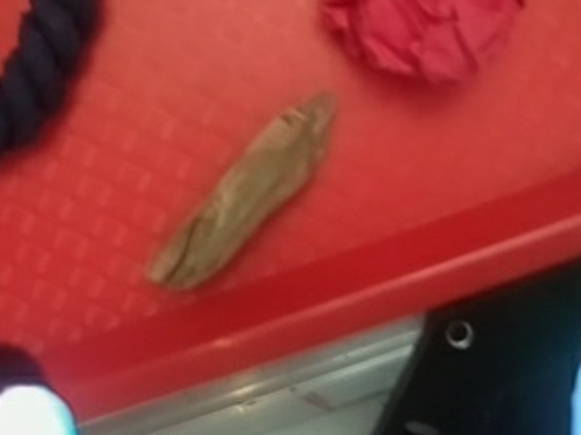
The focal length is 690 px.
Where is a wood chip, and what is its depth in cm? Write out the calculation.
Location: (283, 157)
Edges: (169, 288), (333, 100)
Size in the image = sqrt((333 - 169)^2 + (288 - 100)^2) = 249 px
True size: about 6.3 cm
Distance from the camera = focal length * true size / size in the image = 690 * 6.3 / 249 = 17.5 cm
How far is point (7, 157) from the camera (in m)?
0.18
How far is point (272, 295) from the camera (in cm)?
18.4
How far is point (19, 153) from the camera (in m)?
0.18
